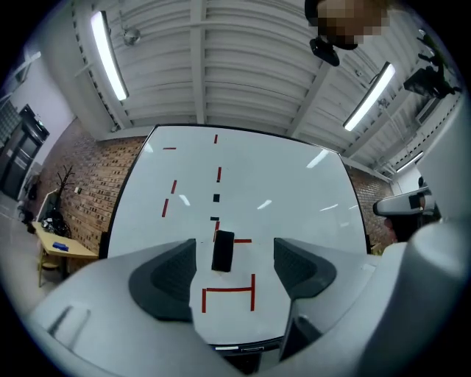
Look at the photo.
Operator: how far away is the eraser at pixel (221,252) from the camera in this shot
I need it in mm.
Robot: ~281 mm
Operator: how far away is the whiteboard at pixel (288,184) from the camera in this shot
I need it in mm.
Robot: ~430 mm
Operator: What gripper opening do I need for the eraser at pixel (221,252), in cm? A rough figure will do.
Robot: ~5 cm
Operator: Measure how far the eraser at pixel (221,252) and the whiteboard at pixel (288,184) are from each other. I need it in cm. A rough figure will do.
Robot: ~35 cm
